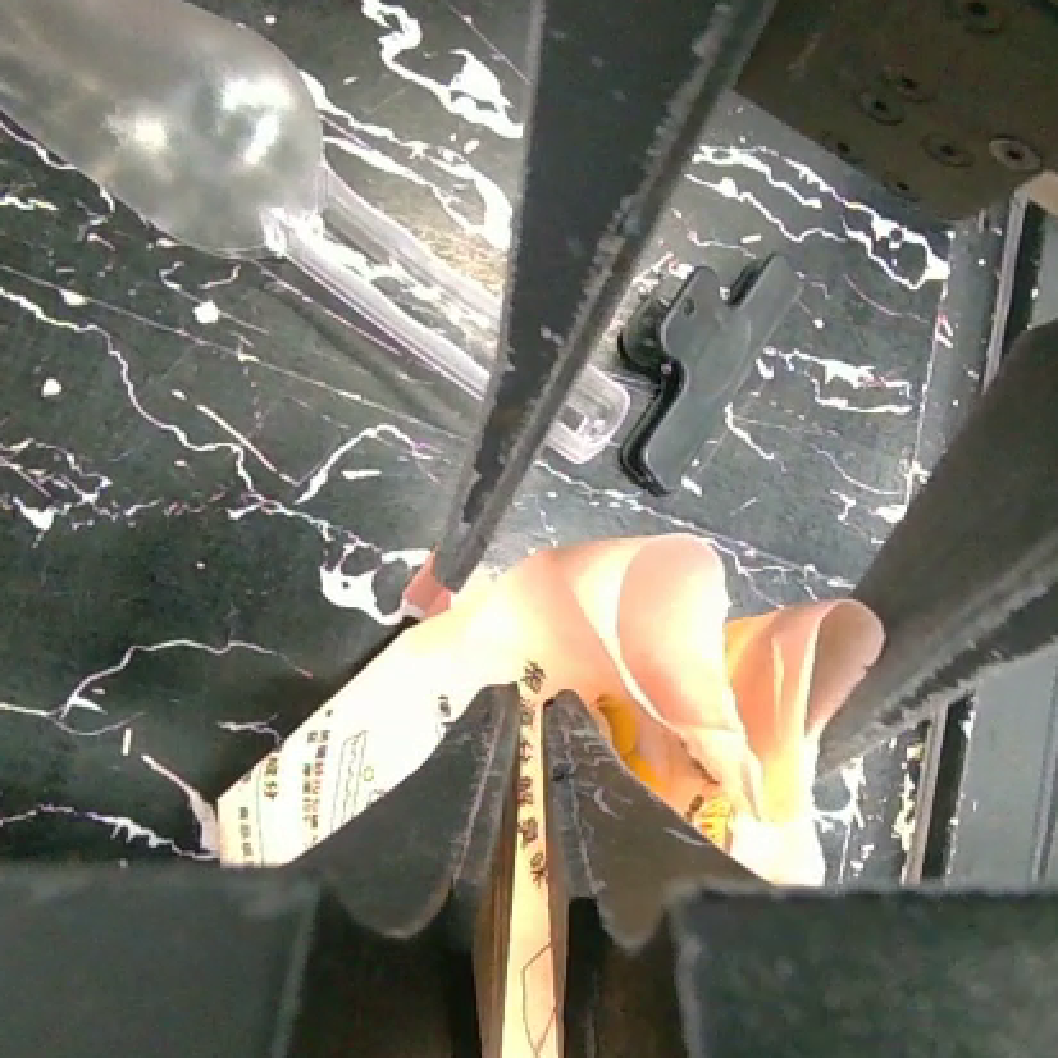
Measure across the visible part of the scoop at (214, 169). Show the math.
True size ~ 6.0 cm
Edge pixels: (179, 238), (276, 49)
Apparent size = sqrt((276 - 179)**2 + (238 - 49)**2) = 212 px
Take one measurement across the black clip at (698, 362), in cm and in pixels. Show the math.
True size ~ 4.4 cm
Edge pixels: (631, 321), (736, 385)
Apparent size = sqrt((736 - 631)**2 + (385 - 321)**2) = 123 px
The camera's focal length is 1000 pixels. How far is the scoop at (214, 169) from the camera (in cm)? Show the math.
Distance from the camera = focal length * true size / apparent size = 1000 * 6.0 / 212 = 28.3 cm
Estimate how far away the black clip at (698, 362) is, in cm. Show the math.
Distance from the camera = focal length * true size / apparent size = 1000 * 4.4 / 123 = 35.8 cm
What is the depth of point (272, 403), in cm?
29.9
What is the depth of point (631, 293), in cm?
34.7
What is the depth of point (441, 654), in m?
0.183
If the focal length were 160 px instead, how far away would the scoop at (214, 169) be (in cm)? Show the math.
Distance from the camera = focal length * true size / apparent size = 160 * 6.0 / 212 = 4.5 cm
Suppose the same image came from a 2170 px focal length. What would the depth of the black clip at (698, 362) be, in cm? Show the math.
Distance from the camera = focal length * true size / apparent size = 2170 * 4.4 / 123 = 77.6 cm
